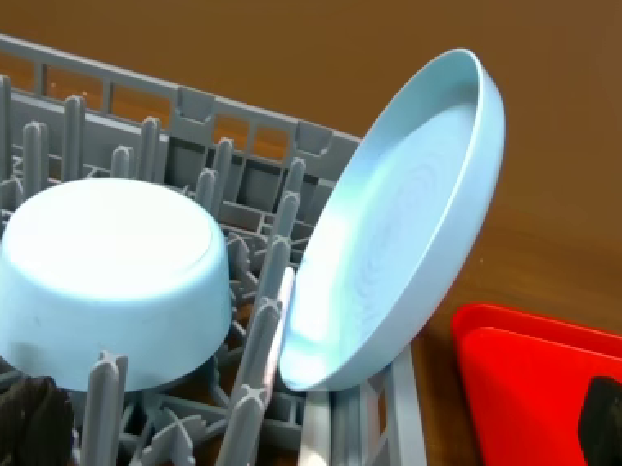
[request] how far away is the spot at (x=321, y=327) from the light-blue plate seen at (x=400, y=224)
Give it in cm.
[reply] Somewhere around 6.9 cm.
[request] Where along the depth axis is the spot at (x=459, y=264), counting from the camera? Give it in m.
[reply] Maybe 0.185 m.
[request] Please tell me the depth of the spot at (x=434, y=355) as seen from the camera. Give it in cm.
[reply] Looks like 38.1 cm.
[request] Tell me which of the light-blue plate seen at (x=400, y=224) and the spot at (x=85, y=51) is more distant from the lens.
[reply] The more distant is the spot at (x=85, y=51).
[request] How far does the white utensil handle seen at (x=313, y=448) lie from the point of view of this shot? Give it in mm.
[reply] The camera is 254 mm from the white utensil handle seen at (x=313, y=448).
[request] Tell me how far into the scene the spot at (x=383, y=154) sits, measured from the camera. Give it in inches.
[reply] Somewhere near 12.4 in.
